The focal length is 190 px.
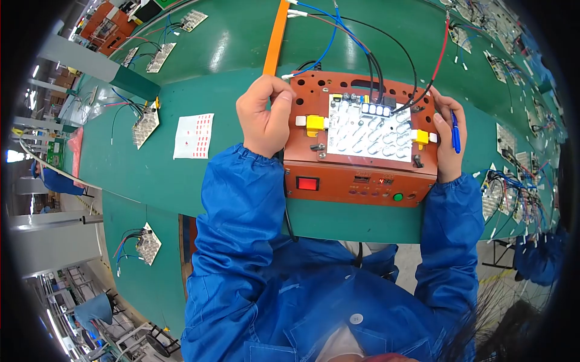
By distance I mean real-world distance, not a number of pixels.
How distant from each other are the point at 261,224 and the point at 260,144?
0.408 feet

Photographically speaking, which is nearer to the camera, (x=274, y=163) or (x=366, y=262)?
(x=274, y=163)

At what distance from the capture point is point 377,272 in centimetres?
44.3

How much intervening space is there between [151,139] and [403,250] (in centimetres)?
141.9

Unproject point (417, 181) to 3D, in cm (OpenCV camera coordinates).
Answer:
(19.9, -0.6, 24.5)

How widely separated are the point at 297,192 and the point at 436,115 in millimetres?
259

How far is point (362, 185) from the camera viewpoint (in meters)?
0.278

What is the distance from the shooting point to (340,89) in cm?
25.3

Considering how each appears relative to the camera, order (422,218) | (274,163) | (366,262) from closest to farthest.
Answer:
1. (274,163)
2. (422,218)
3. (366,262)

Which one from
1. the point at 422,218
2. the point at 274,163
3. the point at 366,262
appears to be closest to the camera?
the point at 274,163

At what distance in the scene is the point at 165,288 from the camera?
426 mm

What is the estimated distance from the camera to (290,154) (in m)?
0.265

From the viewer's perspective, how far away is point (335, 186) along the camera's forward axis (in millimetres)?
287

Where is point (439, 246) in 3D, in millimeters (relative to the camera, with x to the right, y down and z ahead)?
(282, 117, 255)

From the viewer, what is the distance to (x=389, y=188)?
10.65 inches

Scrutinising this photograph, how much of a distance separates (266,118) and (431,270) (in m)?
0.427

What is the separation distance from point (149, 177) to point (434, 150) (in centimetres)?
64.6

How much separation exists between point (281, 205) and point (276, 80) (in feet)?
0.605

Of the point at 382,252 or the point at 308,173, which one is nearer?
the point at 308,173

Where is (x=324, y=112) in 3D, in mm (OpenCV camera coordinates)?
(49, -106, 256)

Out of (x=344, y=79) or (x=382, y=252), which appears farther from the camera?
(x=382, y=252)

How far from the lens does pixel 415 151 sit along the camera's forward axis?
22.7 cm

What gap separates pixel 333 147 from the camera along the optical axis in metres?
0.244
